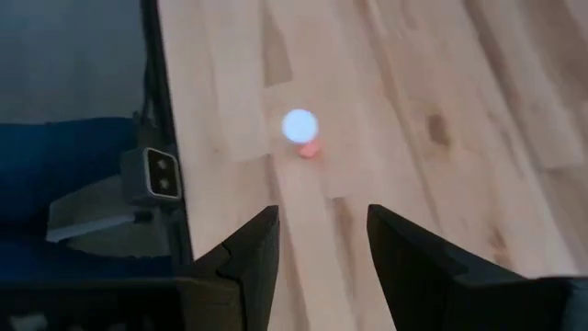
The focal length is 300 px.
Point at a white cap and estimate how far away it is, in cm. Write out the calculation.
Location: (299, 122)
Endpoints: (281, 126), (317, 126)
Size in the image = 317 - 281 = 36 px
Real size ~ 2.7 cm
Distance = focal length * real size / size in the image = 300 * 2.7 / 36 = 22.5 cm
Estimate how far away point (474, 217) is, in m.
0.25
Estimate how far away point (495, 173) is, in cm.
25.8
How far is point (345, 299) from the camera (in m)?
0.25
